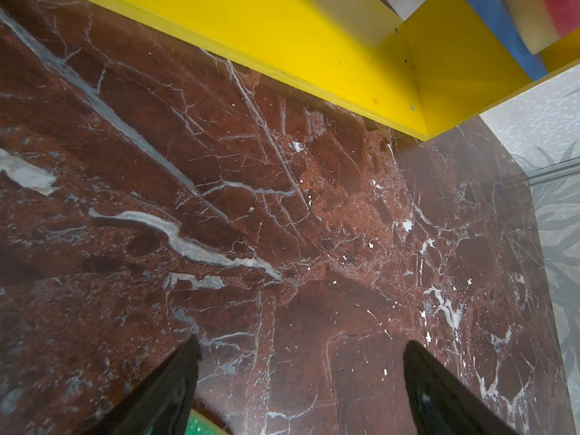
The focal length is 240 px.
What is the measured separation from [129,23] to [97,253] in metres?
0.15

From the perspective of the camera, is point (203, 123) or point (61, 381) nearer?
point (61, 381)

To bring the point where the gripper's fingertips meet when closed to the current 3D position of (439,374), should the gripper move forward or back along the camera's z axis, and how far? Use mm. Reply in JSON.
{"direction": "back", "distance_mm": 23}

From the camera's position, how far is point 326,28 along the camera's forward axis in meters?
0.28

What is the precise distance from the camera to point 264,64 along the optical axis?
8.70 inches

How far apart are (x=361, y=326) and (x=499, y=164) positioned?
0.59m

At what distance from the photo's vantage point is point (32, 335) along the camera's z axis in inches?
4.73

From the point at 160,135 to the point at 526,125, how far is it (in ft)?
2.72

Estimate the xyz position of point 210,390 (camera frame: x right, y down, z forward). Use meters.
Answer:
(-0.049, 0.100, 0.153)

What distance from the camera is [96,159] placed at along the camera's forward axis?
0.15 m

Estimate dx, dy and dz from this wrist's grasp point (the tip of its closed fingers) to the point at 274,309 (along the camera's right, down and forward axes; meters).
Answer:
(-0.014, 0.014, 0.092)

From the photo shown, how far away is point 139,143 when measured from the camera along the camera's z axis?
162 mm

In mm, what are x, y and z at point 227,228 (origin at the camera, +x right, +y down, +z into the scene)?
(-45, 7, 180)

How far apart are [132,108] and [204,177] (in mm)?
59

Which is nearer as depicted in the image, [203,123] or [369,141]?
[203,123]

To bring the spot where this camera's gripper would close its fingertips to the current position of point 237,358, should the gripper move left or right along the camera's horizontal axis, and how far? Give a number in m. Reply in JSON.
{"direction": "left", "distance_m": 0.038}

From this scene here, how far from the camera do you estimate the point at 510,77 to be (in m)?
0.28

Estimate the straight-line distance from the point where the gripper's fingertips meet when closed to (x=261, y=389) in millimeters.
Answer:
98

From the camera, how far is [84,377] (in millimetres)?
126

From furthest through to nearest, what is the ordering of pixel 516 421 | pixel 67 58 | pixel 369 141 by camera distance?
1. pixel 516 421
2. pixel 369 141
3. pixel 67 58

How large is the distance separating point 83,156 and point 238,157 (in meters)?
0.09

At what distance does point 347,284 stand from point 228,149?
0.506 feet

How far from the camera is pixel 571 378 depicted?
53.6 centimetres

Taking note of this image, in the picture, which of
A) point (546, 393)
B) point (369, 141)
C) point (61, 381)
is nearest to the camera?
point (61, 381)

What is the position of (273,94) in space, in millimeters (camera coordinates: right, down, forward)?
(-15, -109, 231)

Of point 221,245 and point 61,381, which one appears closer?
point 61,381

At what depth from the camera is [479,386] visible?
12.26 inches
